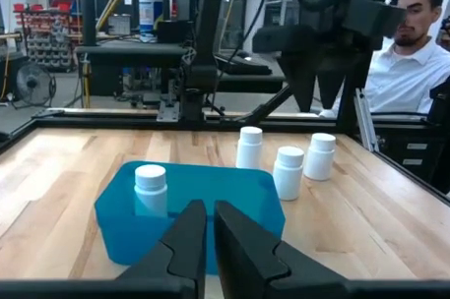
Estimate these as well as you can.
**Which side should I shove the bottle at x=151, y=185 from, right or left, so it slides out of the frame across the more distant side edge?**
left

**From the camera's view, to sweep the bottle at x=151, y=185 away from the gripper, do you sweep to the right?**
no

